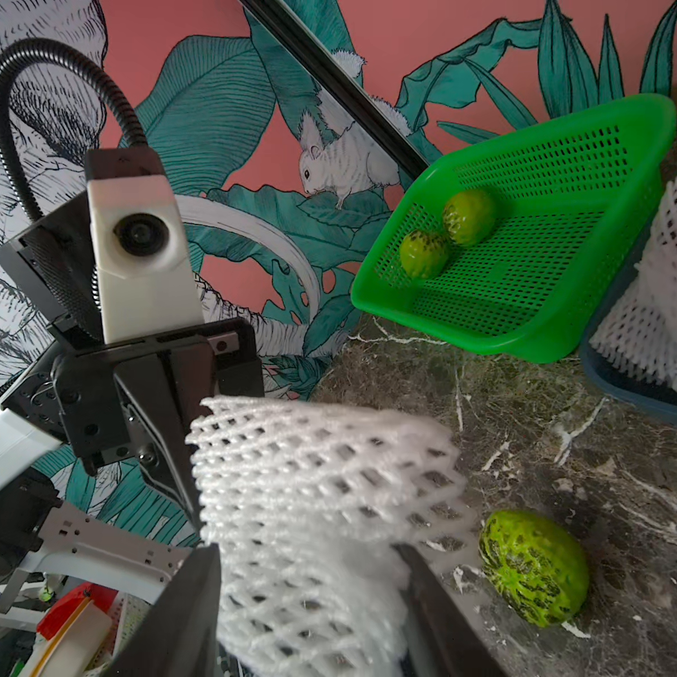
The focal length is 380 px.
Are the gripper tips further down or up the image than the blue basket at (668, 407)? down
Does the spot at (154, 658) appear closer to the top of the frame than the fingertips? no
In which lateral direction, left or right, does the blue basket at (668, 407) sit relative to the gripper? right
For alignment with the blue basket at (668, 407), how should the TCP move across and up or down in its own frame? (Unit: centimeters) 24.3 to the right and 5.6 down
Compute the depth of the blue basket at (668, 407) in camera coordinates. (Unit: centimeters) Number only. 24.9
